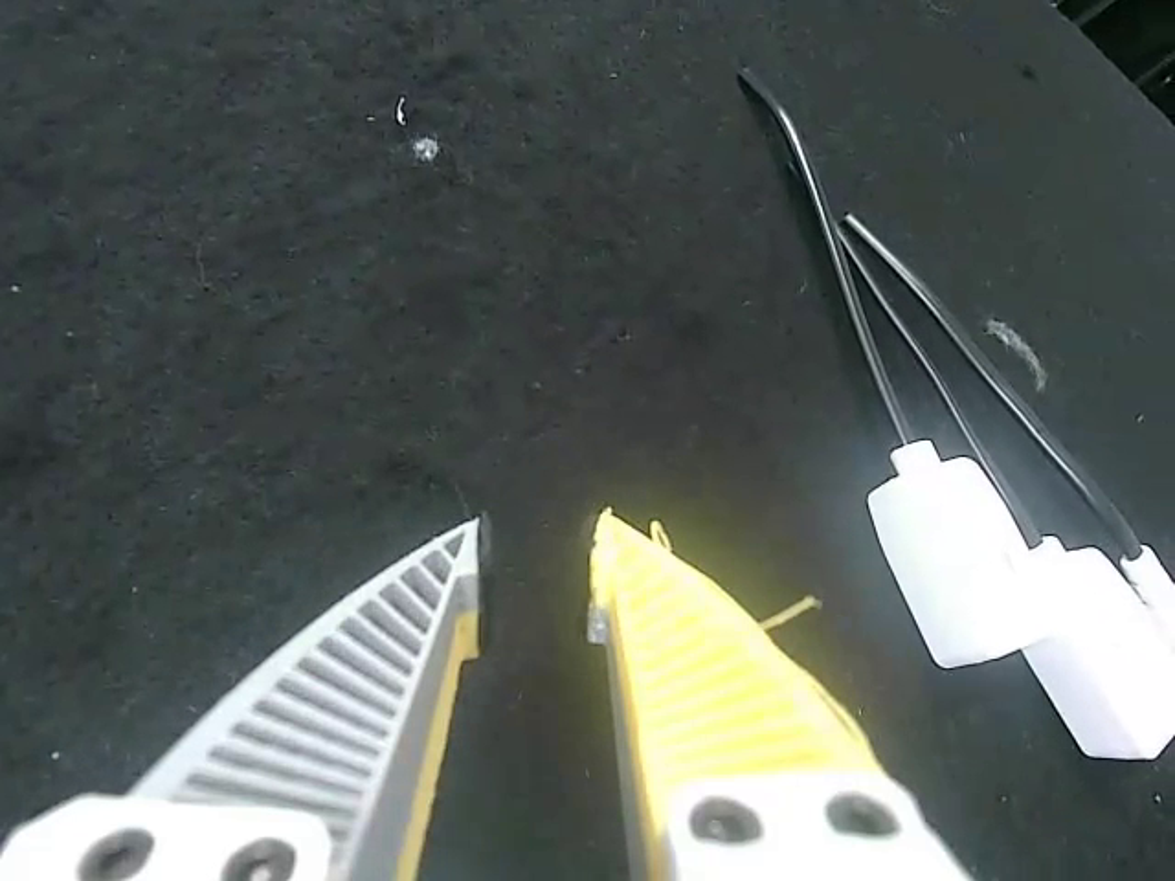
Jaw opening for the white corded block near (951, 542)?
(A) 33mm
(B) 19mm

(A) 33mm

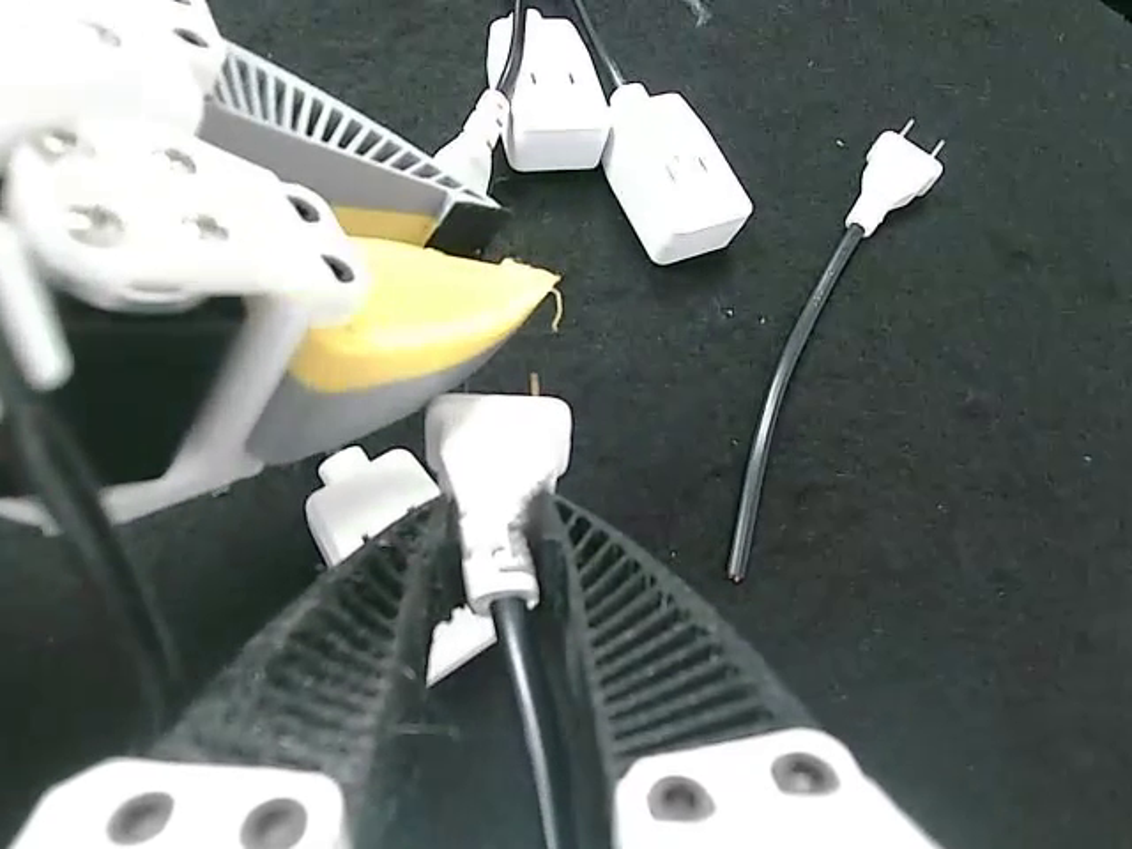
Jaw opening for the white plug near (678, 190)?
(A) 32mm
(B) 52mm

(A) 32mm

